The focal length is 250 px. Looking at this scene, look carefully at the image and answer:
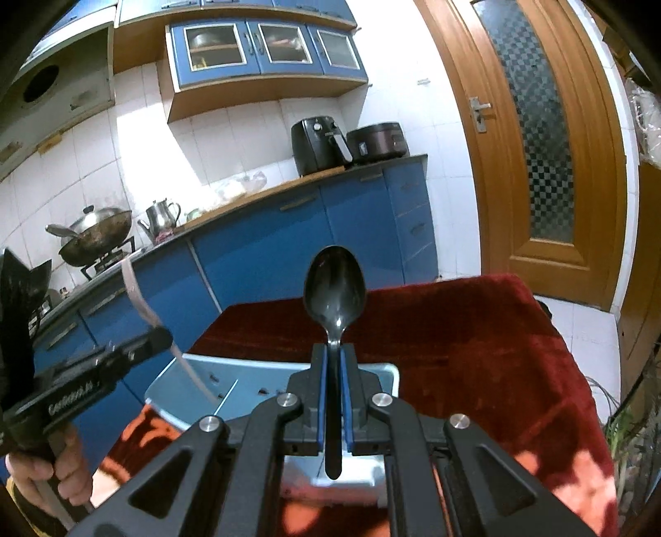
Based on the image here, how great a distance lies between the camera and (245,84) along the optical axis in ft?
2.556

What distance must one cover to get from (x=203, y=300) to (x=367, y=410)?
2.231 feet

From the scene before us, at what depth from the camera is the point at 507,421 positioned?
6.19 inches

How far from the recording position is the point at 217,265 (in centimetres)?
65.9

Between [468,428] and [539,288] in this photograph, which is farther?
[539,288]

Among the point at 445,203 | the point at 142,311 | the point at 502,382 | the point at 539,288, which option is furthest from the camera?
the point at 445,203

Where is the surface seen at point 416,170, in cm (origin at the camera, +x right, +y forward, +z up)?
(45.2, 120.1, 62.0)

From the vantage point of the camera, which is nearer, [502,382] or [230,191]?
[502,382]

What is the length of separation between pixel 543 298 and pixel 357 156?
48.98 inches

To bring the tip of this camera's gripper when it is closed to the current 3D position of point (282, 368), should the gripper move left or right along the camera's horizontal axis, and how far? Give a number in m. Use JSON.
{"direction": "left", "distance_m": 0.034}

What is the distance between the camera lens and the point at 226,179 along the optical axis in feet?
3.506

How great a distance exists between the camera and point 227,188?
835mm

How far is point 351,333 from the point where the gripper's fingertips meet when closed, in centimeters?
21.9

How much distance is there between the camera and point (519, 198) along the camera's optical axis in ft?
3.009

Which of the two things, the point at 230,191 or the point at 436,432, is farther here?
the point at 230,191

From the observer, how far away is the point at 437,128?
3.480 ft

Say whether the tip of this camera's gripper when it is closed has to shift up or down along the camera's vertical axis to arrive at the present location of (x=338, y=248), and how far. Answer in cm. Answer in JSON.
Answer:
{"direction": "up", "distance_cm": 5.5}

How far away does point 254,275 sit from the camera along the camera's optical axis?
0.741 metres

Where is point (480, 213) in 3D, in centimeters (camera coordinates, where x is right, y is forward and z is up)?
(77.6, 111.7, 38.1)

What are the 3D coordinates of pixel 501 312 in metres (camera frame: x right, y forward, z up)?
(0.217, 0.270, -0.032)

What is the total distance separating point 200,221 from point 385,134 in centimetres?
99.5

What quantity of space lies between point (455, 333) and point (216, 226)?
0.629 m

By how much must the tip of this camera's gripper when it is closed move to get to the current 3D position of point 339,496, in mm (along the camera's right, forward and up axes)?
(4, 1, -107)

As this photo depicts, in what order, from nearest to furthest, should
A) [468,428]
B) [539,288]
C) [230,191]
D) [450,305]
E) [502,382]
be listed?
[468,428] < [502,382] < [450,305] < [230,191] < [539,288]

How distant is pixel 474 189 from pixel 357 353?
4.011 ft

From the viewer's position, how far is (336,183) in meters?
0.878

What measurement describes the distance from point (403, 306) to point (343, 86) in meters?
1.443
